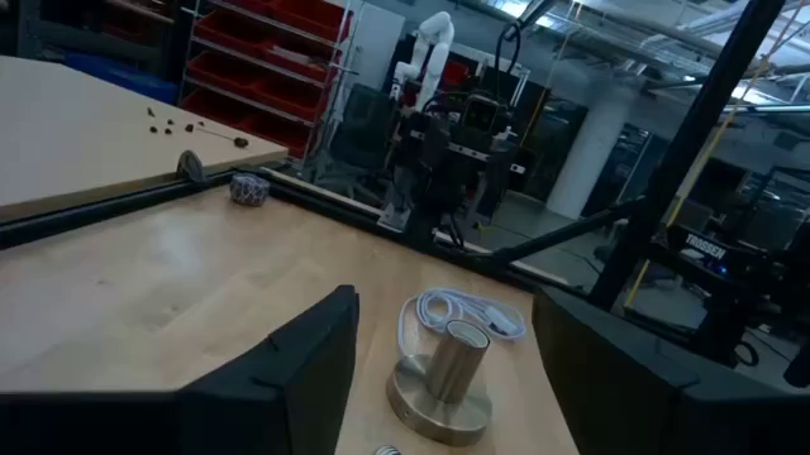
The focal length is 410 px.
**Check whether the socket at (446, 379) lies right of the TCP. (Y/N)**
Y.

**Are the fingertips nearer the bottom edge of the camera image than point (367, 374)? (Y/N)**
N.

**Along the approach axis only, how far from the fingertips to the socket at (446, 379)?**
19.0cm.

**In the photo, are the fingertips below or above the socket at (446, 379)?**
Above.

